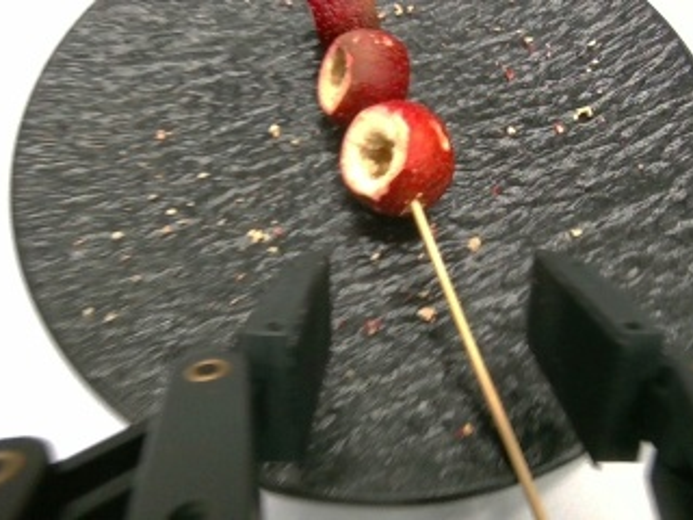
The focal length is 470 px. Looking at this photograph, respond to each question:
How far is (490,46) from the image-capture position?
6.46 inches

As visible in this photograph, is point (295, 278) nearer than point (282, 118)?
Yes

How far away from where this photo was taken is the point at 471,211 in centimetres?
14.1

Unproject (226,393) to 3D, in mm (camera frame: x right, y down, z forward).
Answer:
(-16, 18, 65)

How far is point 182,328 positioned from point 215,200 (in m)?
0.040

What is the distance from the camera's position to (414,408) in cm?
11.3

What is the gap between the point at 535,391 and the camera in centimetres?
11.3

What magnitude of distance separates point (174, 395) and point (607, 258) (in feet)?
0.386

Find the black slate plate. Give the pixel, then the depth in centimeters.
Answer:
[139,163], 14.4 centimeters

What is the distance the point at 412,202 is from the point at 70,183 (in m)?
0.096

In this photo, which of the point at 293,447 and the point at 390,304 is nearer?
the point at 293,447

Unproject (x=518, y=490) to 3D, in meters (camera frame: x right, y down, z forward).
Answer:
(0.046, 0.061, 0.120)

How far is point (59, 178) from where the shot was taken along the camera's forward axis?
0.447ft

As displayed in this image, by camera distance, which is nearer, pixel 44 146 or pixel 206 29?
pixel 44 146

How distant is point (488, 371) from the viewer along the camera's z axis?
0.384 feet

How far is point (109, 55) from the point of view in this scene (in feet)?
0.509

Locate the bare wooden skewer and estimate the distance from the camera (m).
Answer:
[468,347], 0.115 m

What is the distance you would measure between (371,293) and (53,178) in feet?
0.308

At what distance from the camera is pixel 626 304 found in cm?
7.3
